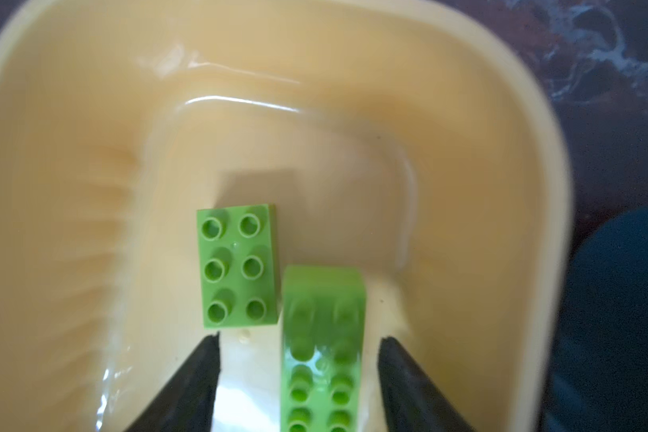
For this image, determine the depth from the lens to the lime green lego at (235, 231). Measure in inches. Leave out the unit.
4.4

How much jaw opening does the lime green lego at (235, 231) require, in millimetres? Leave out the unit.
31

